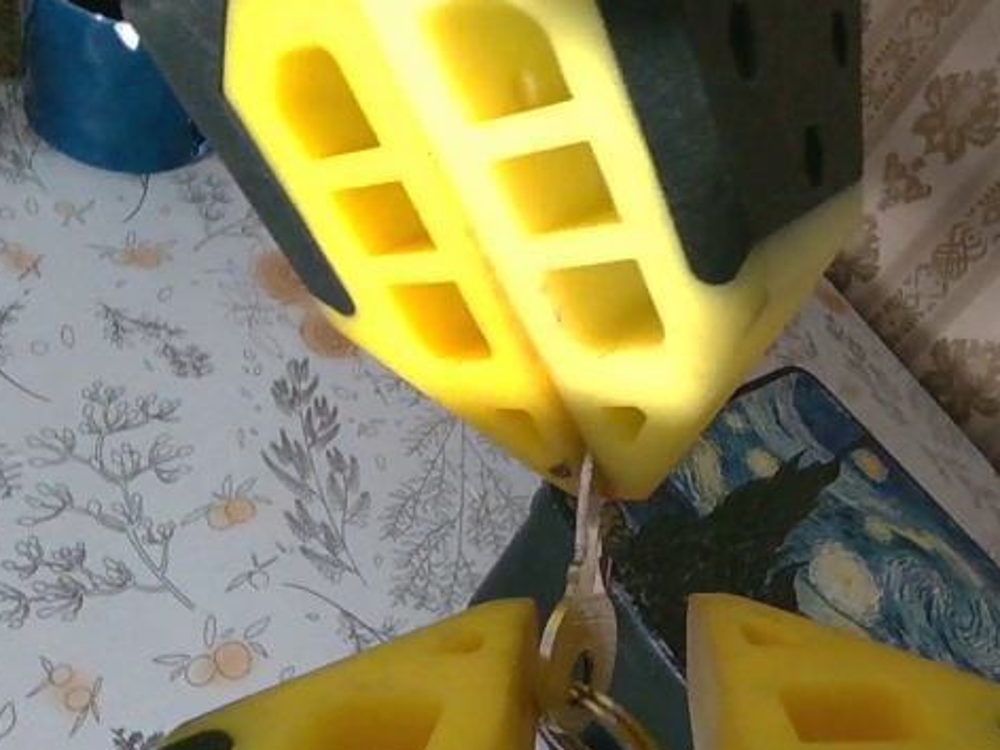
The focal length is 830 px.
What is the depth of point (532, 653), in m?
0.083
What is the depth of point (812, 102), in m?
0.074
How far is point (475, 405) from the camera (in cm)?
8.9
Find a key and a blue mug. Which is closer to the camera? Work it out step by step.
Key: pixel (581, 628), depth ≈ 8.8 cm
Blue mug: pixel (100, 104), depth ≈ 37.3 cm
Depths: 8.8 < 37.3
Closer: key
